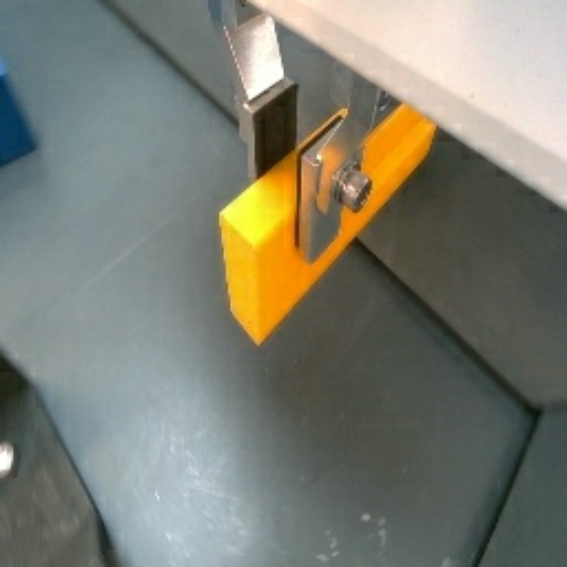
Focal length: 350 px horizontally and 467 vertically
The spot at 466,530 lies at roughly 18.3 centimeters from the camera.
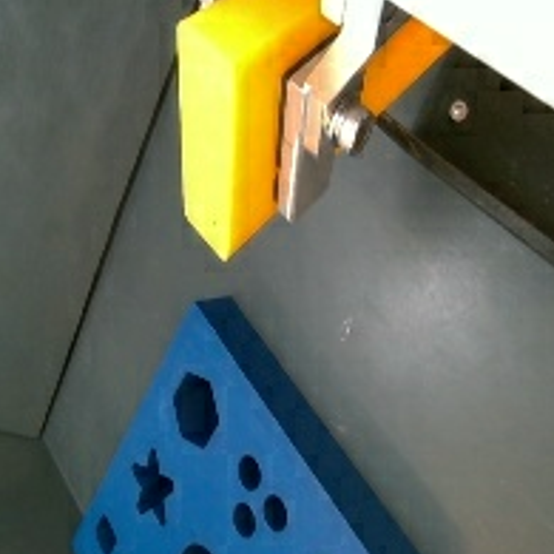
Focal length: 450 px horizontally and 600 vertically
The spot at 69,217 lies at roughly 42.0 centimeters from the camera.
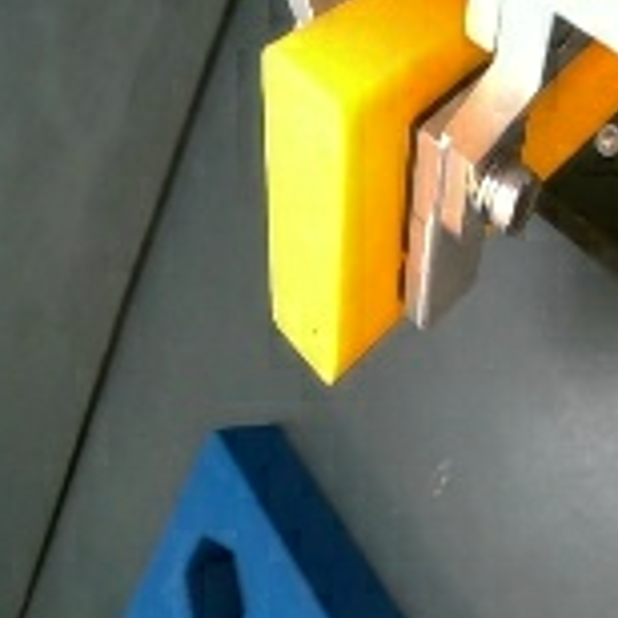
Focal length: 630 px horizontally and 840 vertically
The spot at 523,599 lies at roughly 26.6 centimeters from the camera.
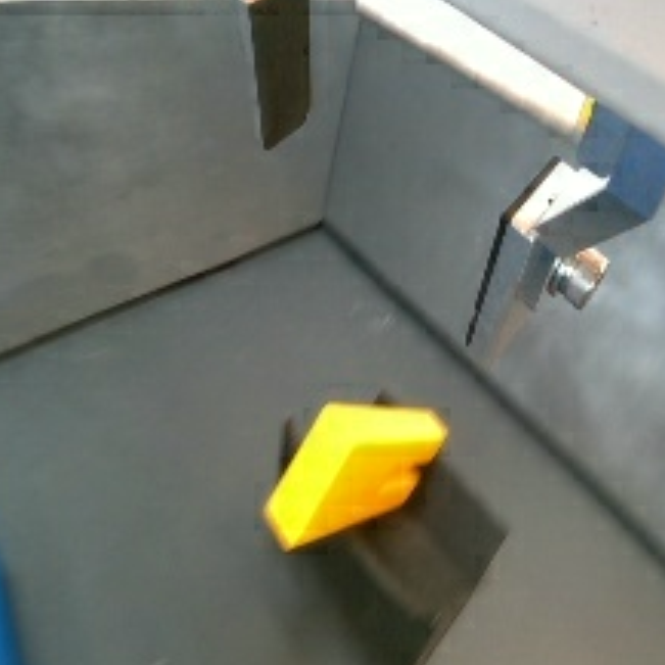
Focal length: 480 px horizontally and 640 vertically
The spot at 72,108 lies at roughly 41.5 centimeters from the camera.
